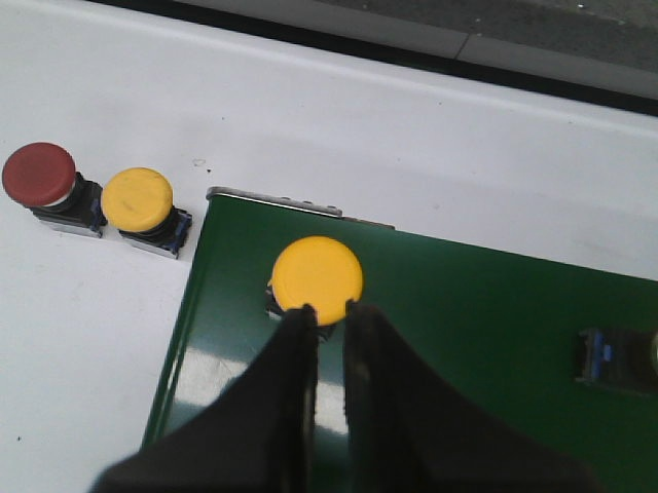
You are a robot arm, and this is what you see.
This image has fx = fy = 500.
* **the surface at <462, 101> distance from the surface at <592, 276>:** 179 millimetres
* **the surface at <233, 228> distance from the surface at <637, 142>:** 341 millimetres
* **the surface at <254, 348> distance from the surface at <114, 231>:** 146 millimetres
